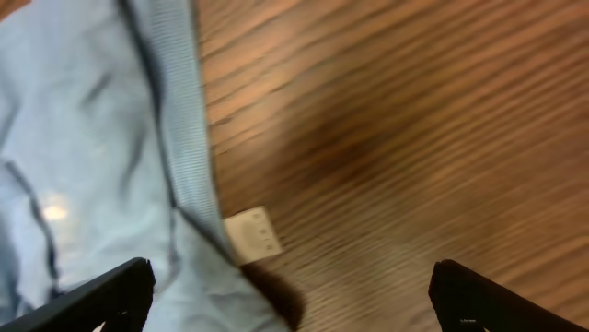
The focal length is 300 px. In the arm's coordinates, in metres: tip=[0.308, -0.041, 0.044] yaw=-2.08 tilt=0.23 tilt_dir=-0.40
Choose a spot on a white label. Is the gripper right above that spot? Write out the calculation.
White label: pixel (250, 231)
Spot straight below the gripper: (294, 214)
Error right in the image ~ -0.022 m
Error up in the image ~ -0.009 m
Image right, in the arm's axes = (cos(yaw), sin(yaw)) = (cos(-2.08), sin(-2.08)) = (-0.487, -0.873)
Image up, in the arm's axes = (-sin(yaw), cos(yaw)) = (0.873, -0.487)
Move = error right * image right + error up * image up = -0.022 * (-0.487, -0.873) + (-0.009) * (0.873, -0.487) = (0.003, 0.024) m
Goal = tip + move = (0.308, -0.041) + (0.003, 0.024) = (0.311, -0.017) m
Distance to move = sqrt(0.003**2 + 0.024**2) = 0.024 m
Lined up (within 0.02 m)? 0.024 >= 0.02, so no
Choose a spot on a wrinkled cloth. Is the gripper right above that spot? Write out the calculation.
Wrinkled cloth: pixel (93, 213)
Spot straight below the gripper: (294, 214)
Error right in the image ~ -0.094 m
Error up in the image ~ 0.004 m
Image right, in the arm's axes = (cos(yaw), sin(yaw)) = (cos(-2.08), sin(-2.08)) = (-0.487, -0.873)
Image up, in the arm's axes = (-sin(yaw), cos(yaw)) = (0.873, -0.487)
Move = error right * image right + error up * image up = -0.094 * (-0.487, -0.873) + 0.004 * (0.873, -0.487) = (0.049, 0.080) m
Goal = tip + move = (0.308, -0.041) + (0.049, 0.080) = (0.357, 0.039) m
Distance to move = sqrt(0.049**2 + 0.080**2) = 0.094 m
Lined up (within 0.02 m)? 0.094 >= 0.02, so no
